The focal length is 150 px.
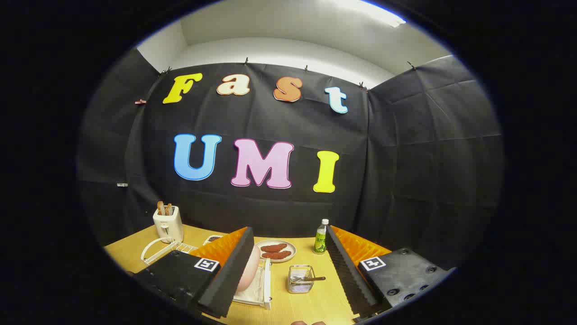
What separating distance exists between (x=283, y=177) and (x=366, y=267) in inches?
30.70

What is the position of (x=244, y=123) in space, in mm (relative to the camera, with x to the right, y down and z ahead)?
(-276, -297, 784)

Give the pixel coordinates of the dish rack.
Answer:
(263, 289)

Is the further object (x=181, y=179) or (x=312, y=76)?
(x=312, y=76)

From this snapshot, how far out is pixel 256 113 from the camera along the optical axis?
80.5 cm

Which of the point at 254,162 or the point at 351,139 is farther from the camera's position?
the point at 351,139

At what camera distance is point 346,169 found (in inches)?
37.55

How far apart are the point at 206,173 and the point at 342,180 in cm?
84.1

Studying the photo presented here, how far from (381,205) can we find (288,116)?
900 mm

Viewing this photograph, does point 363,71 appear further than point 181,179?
Yes

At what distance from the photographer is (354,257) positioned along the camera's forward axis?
0.08 metres

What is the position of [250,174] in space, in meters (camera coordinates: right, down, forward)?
(-0.227, 0.040, 0.784)

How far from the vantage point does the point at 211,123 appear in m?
0.73

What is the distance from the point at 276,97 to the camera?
0.85m

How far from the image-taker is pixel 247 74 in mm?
793

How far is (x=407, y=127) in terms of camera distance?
2.368 ft

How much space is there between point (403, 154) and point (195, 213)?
1.34m

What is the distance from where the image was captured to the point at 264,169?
80.5cm
